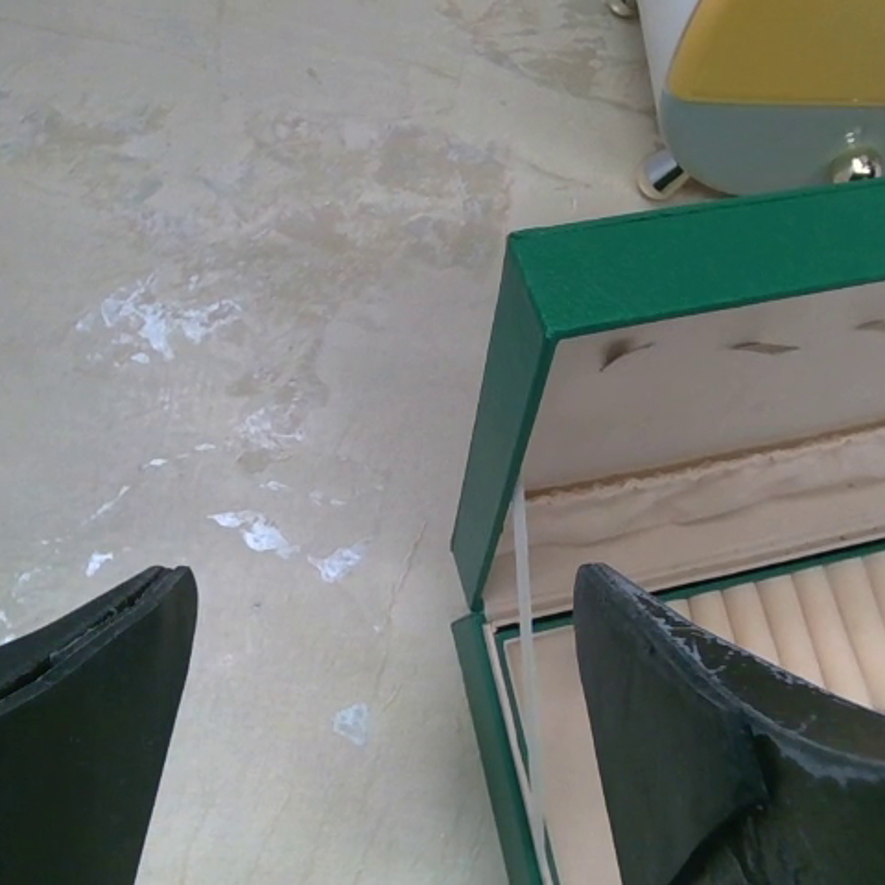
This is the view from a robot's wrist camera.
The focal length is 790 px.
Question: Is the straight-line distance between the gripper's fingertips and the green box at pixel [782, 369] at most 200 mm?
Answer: Yes.

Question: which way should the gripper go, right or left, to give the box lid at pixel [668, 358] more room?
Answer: Left.

